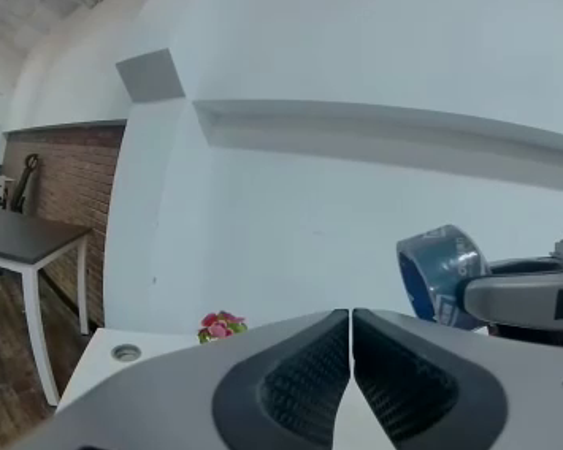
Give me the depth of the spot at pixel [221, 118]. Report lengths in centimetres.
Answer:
106.0 centimetres
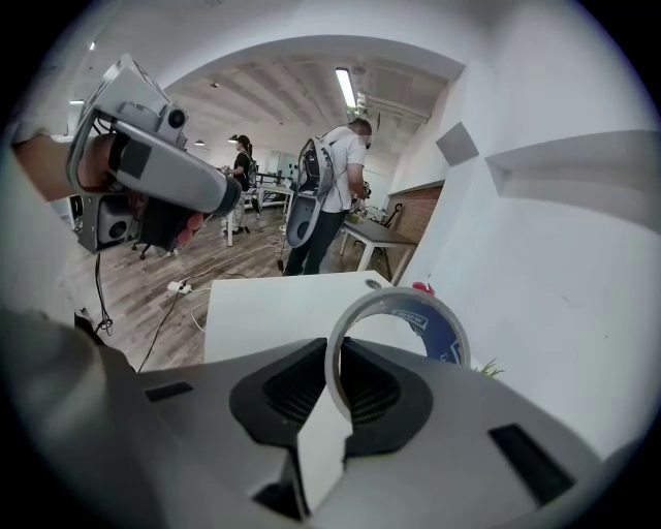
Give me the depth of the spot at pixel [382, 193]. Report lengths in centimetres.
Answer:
466.4 centimetres
